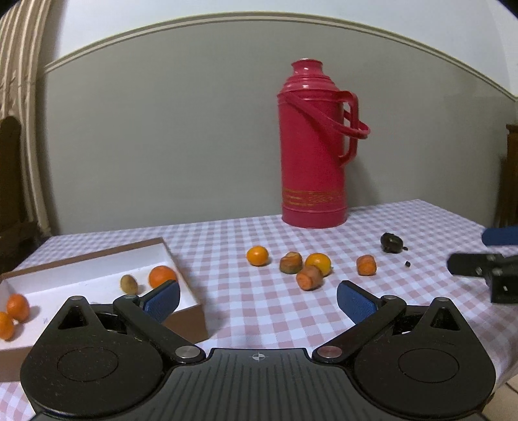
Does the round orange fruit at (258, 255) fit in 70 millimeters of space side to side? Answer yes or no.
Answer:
yes
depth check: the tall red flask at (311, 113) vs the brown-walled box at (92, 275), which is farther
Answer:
The tall red flask, it's more distant.
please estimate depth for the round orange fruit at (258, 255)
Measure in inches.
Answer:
Looks like 14.2 inches.
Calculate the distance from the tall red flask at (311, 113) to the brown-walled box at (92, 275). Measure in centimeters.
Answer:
About 47.4 centimeters.
